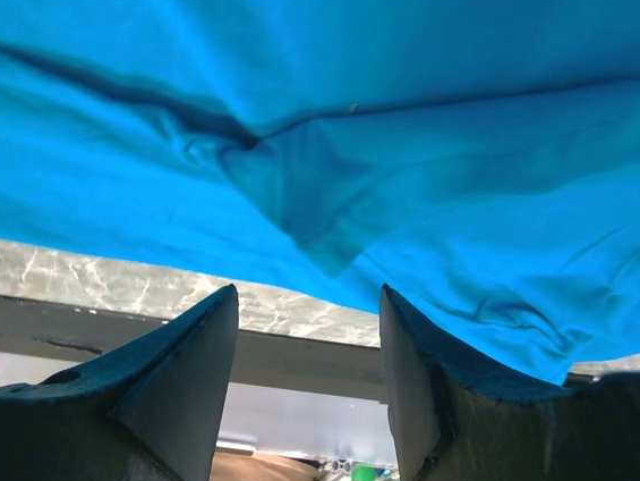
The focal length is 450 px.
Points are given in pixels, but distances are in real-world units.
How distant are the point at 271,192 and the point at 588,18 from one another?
111 mm

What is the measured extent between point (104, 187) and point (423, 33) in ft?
0.465

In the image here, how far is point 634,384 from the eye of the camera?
0.033 m

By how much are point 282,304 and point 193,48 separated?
17.4 cm

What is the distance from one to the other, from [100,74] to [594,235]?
0.639ft

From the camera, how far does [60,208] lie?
0.205m

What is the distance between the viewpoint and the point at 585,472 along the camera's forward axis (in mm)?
37

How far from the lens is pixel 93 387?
6.6 centimetres

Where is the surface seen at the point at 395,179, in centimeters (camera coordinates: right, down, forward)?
(2.8, -2.2, 16.3)

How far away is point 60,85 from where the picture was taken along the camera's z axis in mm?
147

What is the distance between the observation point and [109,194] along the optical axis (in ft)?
0.632

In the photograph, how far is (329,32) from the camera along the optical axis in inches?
4.87

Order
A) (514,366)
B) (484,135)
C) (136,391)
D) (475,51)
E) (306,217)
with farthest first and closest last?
(514,366)
(306,217)
(484,135)
(475,51)
(136,391)

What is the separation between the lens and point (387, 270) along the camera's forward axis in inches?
8.55

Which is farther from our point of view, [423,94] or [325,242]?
[325,242]

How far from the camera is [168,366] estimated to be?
0.084m

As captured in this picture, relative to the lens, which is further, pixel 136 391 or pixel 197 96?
pixel 197 96

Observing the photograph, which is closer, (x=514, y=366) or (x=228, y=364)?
(x=228, y=364)

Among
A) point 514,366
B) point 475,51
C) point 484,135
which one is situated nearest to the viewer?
point 475,51

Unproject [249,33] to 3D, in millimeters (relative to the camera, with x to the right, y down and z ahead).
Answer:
(-20, -59, 126)

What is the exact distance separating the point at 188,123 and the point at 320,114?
0.047m

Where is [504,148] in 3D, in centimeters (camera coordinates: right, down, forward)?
(6.1, -3.0, 14.5)

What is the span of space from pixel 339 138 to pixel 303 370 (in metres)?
0.257
